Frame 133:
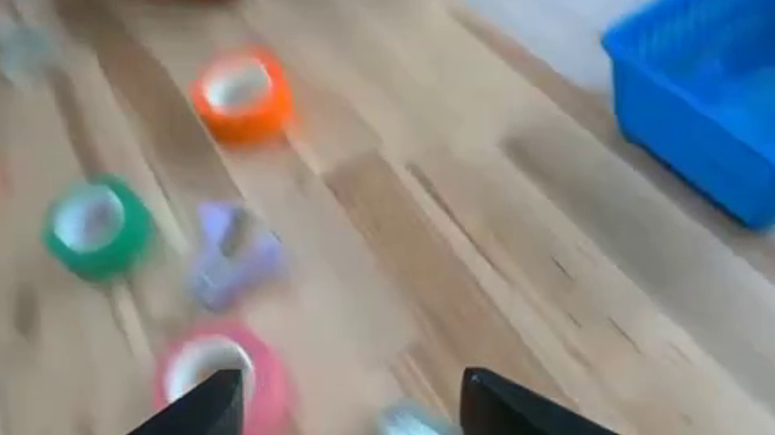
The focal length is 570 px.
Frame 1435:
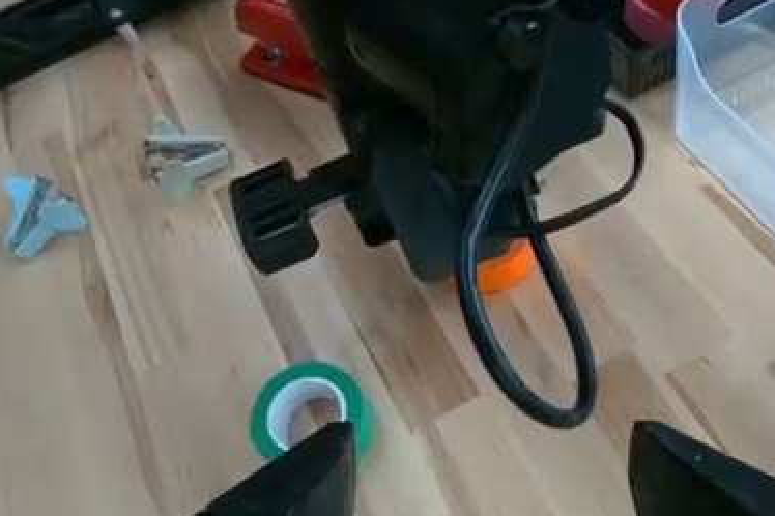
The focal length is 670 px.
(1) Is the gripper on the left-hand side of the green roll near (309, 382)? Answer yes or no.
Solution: No
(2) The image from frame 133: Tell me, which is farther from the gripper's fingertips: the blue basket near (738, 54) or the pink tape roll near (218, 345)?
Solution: The blue basket
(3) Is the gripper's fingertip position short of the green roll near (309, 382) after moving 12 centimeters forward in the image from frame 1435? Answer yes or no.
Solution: Yes
